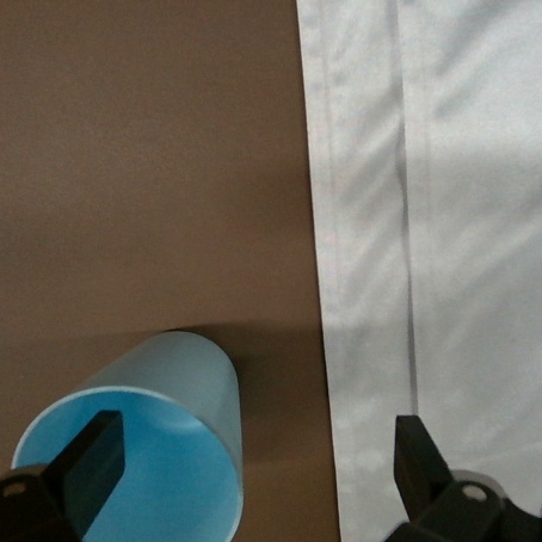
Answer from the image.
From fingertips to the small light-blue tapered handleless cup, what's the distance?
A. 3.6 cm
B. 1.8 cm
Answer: A
